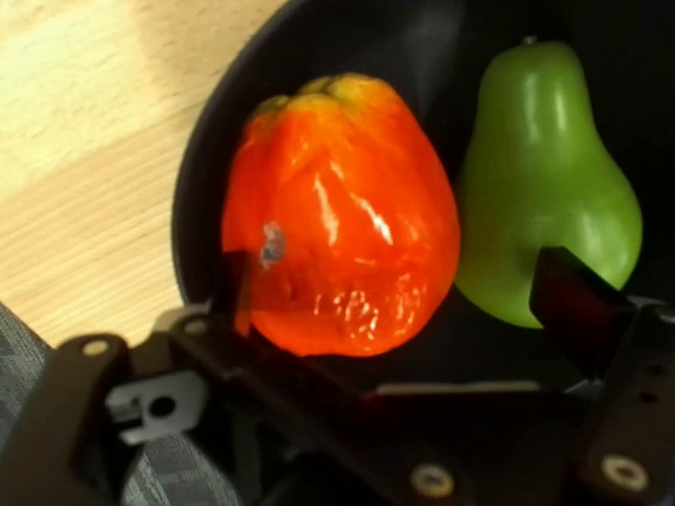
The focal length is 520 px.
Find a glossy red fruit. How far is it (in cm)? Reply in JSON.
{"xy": [340, 216], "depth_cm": 13.9}
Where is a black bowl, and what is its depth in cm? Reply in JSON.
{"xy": [413, 43], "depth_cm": 18.0}
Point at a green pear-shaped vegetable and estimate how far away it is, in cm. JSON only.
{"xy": [543, 192], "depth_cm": 16.5}
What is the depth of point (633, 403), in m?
0.082
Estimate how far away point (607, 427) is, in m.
0.077
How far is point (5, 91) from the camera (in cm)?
18.0
